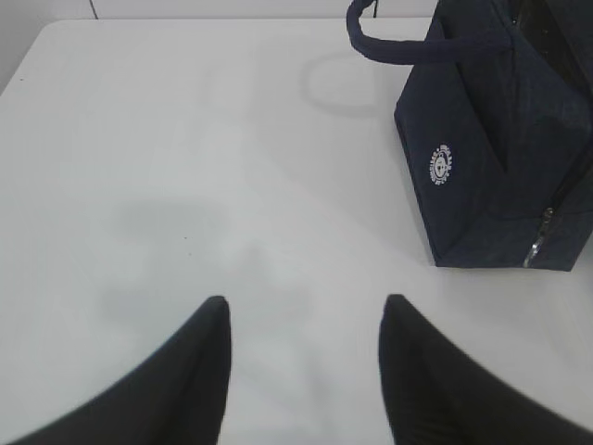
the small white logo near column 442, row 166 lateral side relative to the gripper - Right.
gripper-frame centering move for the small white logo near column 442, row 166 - 12.5 cm right, 3.8 cm down.
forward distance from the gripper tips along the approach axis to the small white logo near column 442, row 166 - 28.9 cm.
